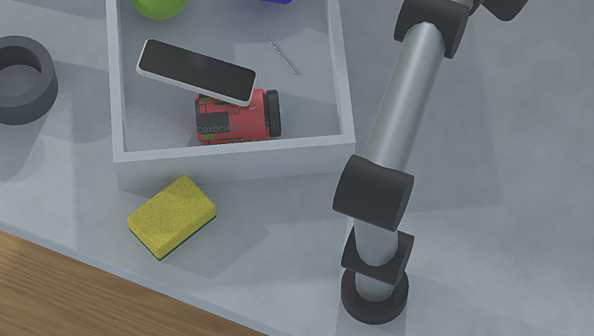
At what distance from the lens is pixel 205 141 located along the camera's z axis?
7.242 feet

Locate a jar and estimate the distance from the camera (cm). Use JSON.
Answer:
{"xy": [238, 119], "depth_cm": 219.1}

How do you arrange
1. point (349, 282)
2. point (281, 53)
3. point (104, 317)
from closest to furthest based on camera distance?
point (349, 282)
point (281, 53)
point (104, 317)

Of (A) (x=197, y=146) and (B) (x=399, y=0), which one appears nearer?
(A) (x=197, y=146)

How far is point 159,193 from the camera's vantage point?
2.18 m

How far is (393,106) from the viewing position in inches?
73.60

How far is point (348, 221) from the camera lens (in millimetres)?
2195

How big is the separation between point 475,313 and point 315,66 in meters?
0.40

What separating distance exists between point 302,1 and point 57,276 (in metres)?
1.02

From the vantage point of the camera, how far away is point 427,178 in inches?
87.47

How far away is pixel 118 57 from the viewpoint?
7.285 feet

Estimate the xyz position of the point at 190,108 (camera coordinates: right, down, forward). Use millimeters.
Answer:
(-138, -77, 2268)

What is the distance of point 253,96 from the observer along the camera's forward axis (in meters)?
2.20

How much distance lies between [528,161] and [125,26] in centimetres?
56.1

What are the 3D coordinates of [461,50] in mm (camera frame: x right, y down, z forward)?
(218, -156, 2309)

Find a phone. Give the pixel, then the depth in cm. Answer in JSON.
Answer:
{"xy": [197, 72], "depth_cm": 220.0}

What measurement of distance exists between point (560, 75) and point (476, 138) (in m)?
0.15

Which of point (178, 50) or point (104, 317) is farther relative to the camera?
point (104, 317)

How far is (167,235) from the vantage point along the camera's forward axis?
7.058ft
